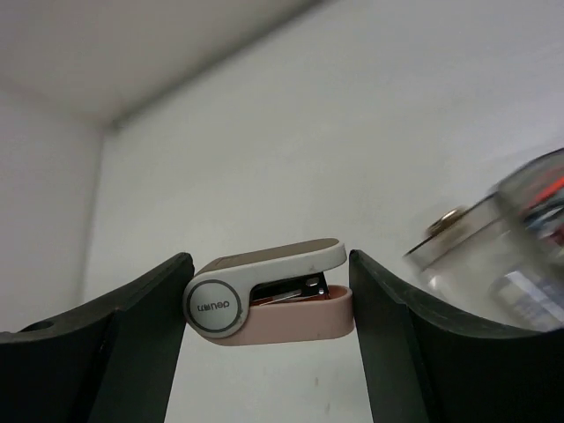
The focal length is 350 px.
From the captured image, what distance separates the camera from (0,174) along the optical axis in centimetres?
63.1

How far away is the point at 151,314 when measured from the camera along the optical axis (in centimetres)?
9.8

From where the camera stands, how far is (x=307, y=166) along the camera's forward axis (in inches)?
17.07

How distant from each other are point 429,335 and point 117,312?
7.0cm

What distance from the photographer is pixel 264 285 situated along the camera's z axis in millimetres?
122

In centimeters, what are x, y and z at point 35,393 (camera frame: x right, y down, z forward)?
(-4.1, 3.0, 5.7)

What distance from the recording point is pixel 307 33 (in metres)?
0.487

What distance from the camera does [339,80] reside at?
0.436m

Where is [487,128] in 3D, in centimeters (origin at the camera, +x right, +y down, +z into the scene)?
(19.0, -8.0, 32.2)

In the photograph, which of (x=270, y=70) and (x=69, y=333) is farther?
(x=270, y=70)

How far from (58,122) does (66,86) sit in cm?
11.3

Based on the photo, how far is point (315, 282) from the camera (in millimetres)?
123

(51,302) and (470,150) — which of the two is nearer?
(470,150)

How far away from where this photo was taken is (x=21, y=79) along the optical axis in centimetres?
63.3

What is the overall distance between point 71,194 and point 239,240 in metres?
0.468

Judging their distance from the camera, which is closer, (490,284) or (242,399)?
(490,284)

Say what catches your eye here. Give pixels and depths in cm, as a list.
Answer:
- small pink-and-white stapler [282, 319]: 11.6 cm

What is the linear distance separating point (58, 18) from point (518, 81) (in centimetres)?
61.2
